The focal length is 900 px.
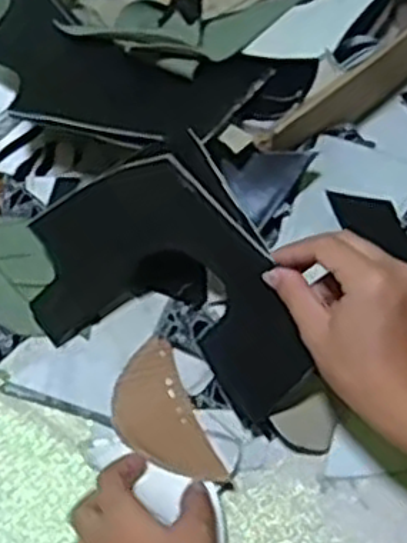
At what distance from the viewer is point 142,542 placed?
0.503 metres

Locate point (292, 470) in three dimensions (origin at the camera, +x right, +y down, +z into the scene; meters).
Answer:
(0.060, 0.135, 0.613)

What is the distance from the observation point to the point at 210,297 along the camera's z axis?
625mm

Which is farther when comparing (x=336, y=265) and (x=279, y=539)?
(x=279, y=539)

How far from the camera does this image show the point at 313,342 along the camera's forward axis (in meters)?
0.504

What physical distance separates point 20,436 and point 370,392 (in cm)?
26.4

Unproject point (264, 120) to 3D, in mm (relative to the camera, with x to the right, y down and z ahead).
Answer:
(45, -110, 649)

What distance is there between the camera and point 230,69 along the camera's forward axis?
66.0cm

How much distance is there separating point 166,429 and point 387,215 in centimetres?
23.7

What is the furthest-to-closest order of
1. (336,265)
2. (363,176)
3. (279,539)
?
(363,176)
(279,539)
(336,265)

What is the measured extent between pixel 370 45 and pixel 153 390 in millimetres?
309

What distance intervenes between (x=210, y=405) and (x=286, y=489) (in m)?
0.076

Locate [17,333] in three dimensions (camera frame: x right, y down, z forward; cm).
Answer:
(-13.3, 4.4, 64.2)

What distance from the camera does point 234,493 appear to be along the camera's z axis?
0.604m

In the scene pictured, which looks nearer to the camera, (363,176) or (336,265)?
(336,265)

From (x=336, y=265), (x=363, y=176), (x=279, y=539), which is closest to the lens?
(x=336, y=265)

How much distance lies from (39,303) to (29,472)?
0.384ft

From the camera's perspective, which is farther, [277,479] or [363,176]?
[363,176]

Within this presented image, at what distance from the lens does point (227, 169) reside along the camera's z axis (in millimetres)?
628

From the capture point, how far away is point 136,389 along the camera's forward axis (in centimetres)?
60.9

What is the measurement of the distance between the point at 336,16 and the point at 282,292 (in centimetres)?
24.9

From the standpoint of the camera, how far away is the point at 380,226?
2.233ft

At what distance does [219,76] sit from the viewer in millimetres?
653
